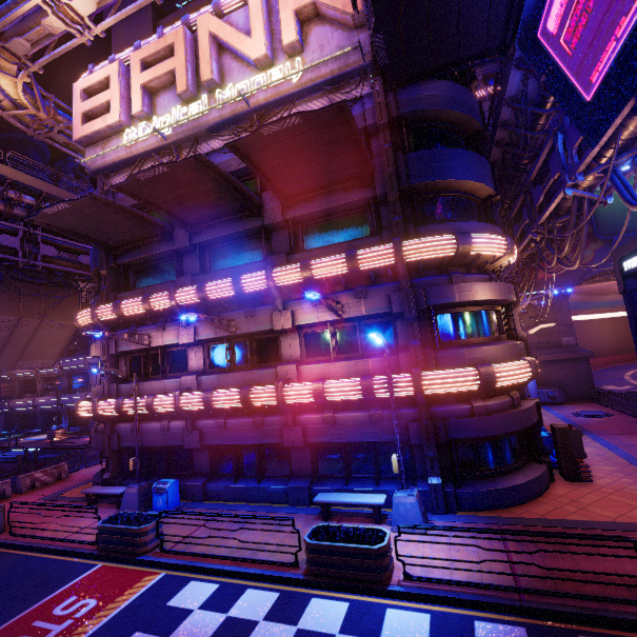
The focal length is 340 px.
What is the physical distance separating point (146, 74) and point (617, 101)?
60.5 feet

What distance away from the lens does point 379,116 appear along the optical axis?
13.1 metres

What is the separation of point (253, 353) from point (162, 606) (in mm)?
8717

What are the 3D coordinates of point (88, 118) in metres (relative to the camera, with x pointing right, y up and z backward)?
(-12.13, 10.59, -17.73)

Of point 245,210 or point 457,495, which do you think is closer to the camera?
point 457,495

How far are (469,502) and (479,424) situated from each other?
2570 mm

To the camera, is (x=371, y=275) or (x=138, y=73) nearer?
(x=371, y=275)

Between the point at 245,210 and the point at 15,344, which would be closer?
the point at 245,210

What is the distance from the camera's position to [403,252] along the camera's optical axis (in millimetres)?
11950

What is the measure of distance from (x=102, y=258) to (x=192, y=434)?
10.6m

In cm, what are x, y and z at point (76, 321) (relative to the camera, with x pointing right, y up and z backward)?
(-1282, -15, -1796)

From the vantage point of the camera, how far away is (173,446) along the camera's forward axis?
53.7 ft

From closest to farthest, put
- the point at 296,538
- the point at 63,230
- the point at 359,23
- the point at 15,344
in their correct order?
the point at 296,538 → the point at 359,23 → the point at 63,230 → the point at 15,344

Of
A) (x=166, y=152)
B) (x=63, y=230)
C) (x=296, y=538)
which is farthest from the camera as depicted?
(x=166, y=152)

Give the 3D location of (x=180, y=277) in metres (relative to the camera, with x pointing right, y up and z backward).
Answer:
(-6.62, 1.99, -16.21)

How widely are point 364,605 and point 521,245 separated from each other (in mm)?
18837

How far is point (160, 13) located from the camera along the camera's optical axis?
22.0 metres

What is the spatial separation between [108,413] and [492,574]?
16.4 m

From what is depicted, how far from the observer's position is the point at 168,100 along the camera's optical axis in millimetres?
16139

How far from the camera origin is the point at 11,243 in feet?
71.5

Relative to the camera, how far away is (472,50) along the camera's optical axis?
1161 cm

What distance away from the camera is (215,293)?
48.0 feet

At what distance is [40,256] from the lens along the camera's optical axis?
76.6 feet
